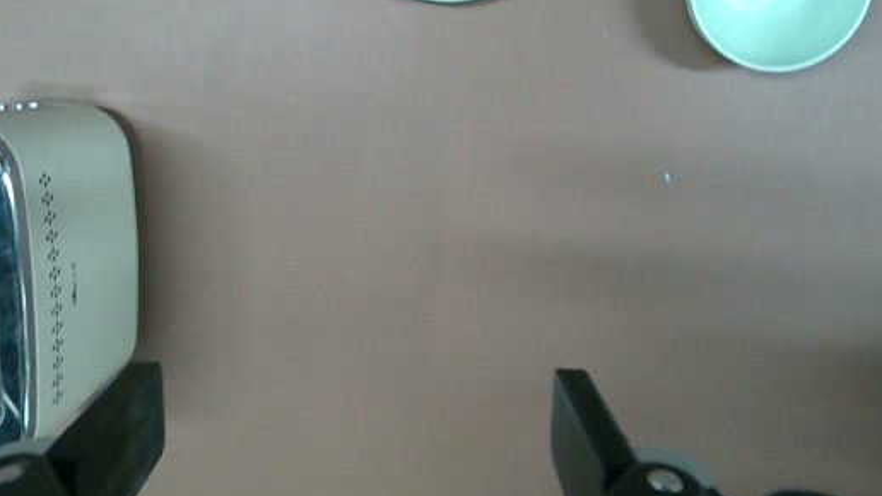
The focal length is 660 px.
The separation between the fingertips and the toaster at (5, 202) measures 36 cm.
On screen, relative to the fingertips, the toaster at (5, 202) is higher.
